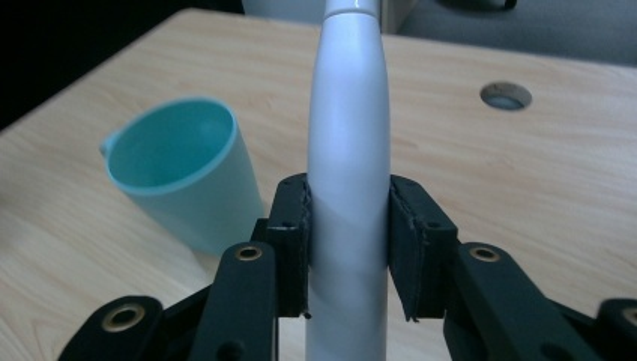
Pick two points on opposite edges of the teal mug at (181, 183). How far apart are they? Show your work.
Physical size ≈ 7.6 cm
Edges: (139, 205), (246, 151)
Apparent size = √((246 - 139)² + (205 - 151)²) = 120 px
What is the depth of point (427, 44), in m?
0.423
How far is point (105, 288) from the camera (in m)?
0.261
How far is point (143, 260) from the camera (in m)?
0.273
